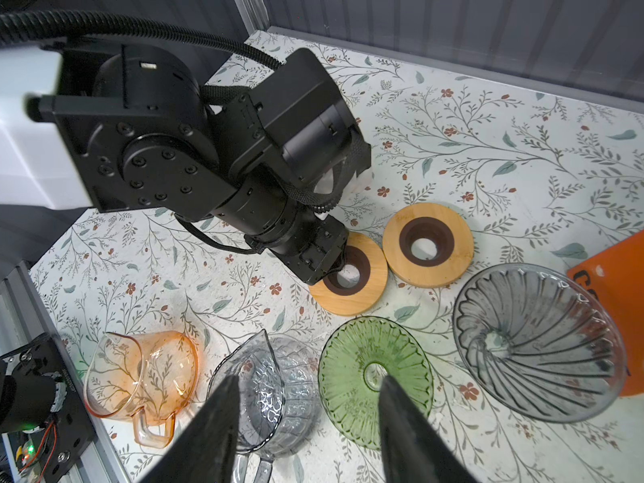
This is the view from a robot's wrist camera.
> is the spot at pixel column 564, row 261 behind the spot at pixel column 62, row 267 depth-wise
No
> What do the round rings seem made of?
Wood
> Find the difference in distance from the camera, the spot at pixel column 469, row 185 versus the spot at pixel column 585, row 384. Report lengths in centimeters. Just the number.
15.5
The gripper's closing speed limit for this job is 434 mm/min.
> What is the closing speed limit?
434 mm/min
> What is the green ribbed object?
It is a coffee dripper.
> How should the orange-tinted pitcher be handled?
Gently, by its handle
